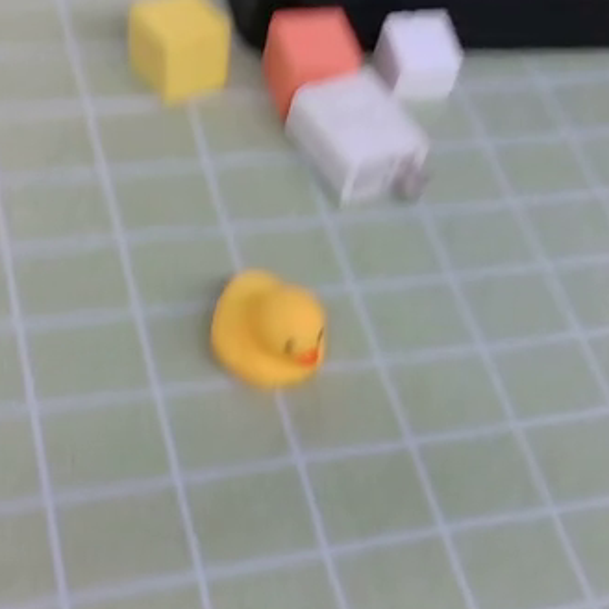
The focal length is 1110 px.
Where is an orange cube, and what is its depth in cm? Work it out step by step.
Location: (310, 47)
Opposite edges: (265, 73), (352, 33)
Size in the image = sqrt((352 - 265)**2 + (73 - 33)**2) = 96 px
Real size ~ 4.7 cm
Depth = focal length * real size / size in the image = 1110 * 4.7 / 96 = 54.3 cm
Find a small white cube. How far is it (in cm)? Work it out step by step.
Location: (417, 52)
Opposite edges: (374, 54), (461, 54)
Size in the image = 461 - 374 = 87 px
Real size ~ 4.4 cm
Depth = focal length * real size / size in the image = 1110 * 4.4 / 87 = 56.1 cm
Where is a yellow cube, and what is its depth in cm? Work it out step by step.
Location: (178, 37)
Opposite edges: (130, 60), (231, 28)
Size in the image = sqrt((231 - 130)**2 + (60 - 28)**2) = 106 px
Real size ~ 5.3 cm
Depth = focal length * real size / size in the image = 1110 * 5.3 / 106 = 55.5 cm
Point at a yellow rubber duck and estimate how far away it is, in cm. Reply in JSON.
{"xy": [269, 321], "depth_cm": 43.0}
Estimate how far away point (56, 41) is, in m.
0.549
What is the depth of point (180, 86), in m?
0.534
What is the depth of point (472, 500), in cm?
44.2
